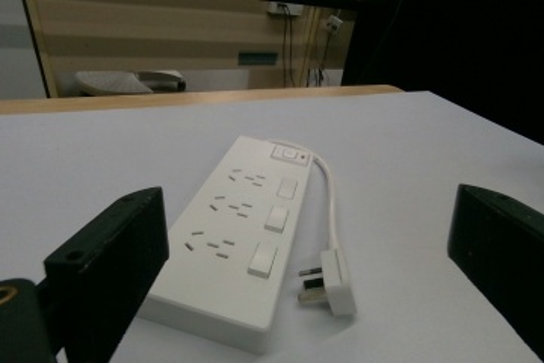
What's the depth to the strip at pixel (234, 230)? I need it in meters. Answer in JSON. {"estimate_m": 0.239}
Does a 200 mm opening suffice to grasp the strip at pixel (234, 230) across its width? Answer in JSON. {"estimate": true}
